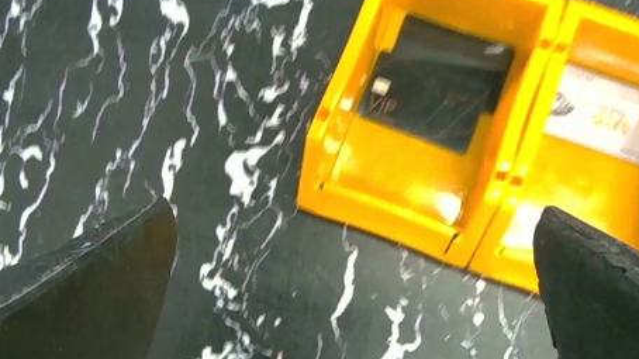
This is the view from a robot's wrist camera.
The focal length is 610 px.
The side-to-side move that centers the gripper on the whitish credit card is 18.5 cm right.
Moving straight along its axis, the tool tip reaches the level of the whitish credit card after 21.2 cm.
